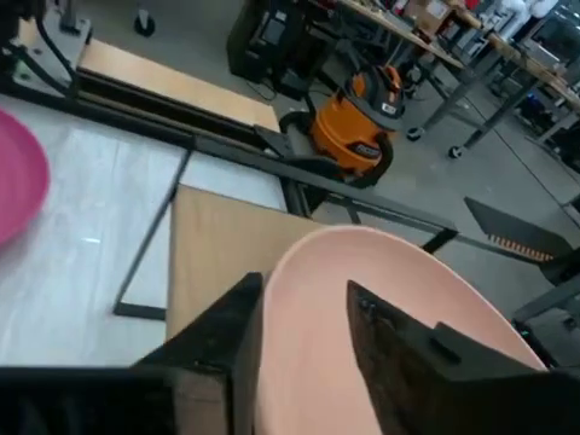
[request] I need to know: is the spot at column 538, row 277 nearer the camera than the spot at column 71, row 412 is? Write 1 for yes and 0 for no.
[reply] 0
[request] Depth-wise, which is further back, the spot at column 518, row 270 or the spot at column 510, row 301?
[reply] the spot at column 518, row 270
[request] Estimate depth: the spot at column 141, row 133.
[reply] 436 mm
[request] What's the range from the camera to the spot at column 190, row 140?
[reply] 460 mm
